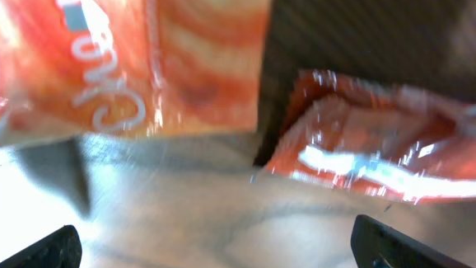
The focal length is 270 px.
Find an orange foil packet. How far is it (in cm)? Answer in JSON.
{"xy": [378, 141], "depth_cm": 9.1}
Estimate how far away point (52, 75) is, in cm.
6.5
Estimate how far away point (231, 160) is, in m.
0.103
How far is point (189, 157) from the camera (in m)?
0.098
